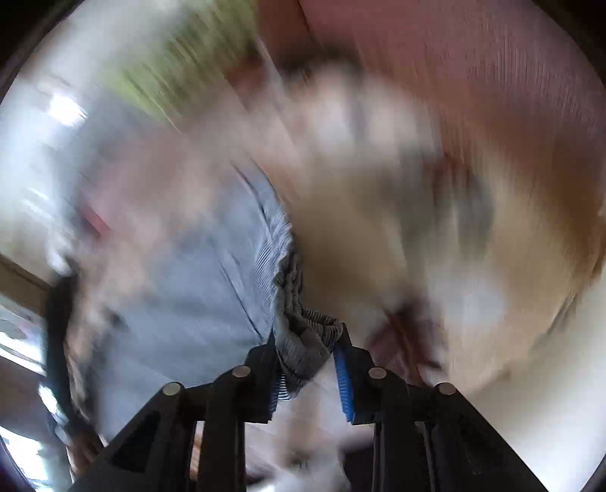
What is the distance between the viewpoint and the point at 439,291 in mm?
134

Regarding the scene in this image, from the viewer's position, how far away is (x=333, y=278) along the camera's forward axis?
0.17 meters

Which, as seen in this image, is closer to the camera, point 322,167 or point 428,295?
point 428,295

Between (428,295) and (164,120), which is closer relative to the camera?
(428,295)

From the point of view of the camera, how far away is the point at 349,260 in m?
0.17

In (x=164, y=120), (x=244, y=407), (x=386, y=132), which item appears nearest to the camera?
(x=244, y=407)

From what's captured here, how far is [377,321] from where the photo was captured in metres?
0.14

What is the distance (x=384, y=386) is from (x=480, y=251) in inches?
4.83

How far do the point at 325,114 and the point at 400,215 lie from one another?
0.20 meters

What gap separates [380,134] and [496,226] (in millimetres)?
153

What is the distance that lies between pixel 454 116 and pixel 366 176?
0.14 meters

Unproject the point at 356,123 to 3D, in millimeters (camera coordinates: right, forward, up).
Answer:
(57, 234, 168)

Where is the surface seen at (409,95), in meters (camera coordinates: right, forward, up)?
(0.130, 0.216, 0.218)

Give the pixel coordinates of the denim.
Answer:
(197,284)

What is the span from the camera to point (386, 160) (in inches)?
7.62

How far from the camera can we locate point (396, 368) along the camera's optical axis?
5.07 inches

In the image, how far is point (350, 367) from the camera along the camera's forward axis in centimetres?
8.4

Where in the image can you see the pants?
(303, 333)

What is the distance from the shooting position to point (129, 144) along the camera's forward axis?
0.46 m
